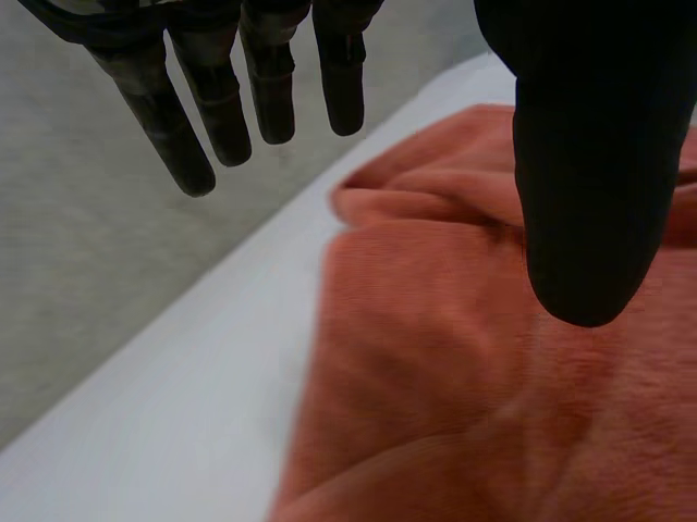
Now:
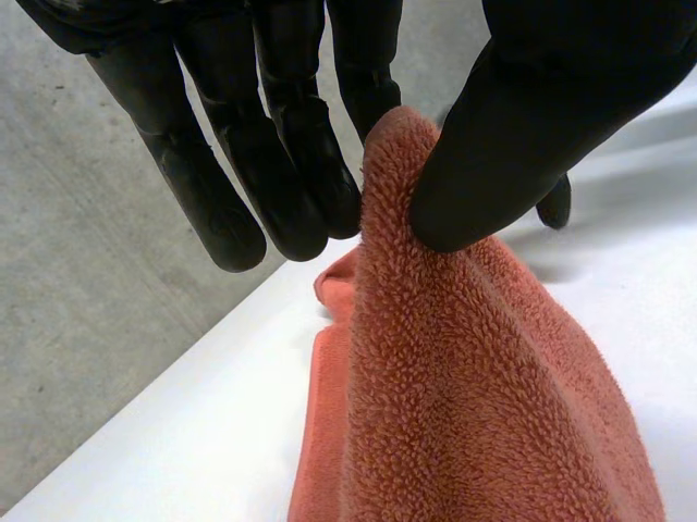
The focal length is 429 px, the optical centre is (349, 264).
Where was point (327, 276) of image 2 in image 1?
[344, 188]
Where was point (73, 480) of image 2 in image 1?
[77, 406]
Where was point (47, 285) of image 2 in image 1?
[46, 205]
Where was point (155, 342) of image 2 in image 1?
[163, 271]
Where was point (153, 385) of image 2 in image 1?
[161, 316]
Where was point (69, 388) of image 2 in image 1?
[74, 315]
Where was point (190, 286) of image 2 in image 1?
[200, 214]
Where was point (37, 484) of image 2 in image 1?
[46, 409]
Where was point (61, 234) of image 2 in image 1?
[58, 150]
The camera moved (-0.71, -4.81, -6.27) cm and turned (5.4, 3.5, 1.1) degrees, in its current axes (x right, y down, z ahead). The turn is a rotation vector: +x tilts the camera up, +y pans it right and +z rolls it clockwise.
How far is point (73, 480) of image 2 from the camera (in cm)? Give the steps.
Same point in image 1: (77, 406)
Lens distortion: small
Corrected for the turn = (77, 406) rotated by (-5.4, -3.5, -1.1) degrees = (31, 466)
Disparity in x = 31 - 73 = -42 px
Pixels from centre = 31 - 349 = -318 px
Depth = (focal length * move right - pixels from centre * move ahead) / disparity = (429 * (-0.71) - (-318) * (-6.27)) / (-42) = (-304.59 - 1993.86) / (-42) = -2298.45 / (-42) = 54.7 cm
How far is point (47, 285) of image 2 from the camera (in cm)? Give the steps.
Same point in image 1: (46, 205)
Lens distortion: small
Corrected for the turn = (46, 205) rotated by (-5.4, -3.5, -1.1) degrees = (7, 250)
Disparity in x = 7 - 47 = -40 px
Pixels from centre = 7 - 349 = -342 px
Depth = (focal length * move right - pixels from centre * move ahead) / disparity = (429 * (-0.71) - (-342) * (-6.27)) / (-40) = (-304.59 - 2144.34) / (-40) = -2448.93 / (-40) = 61.2 cm
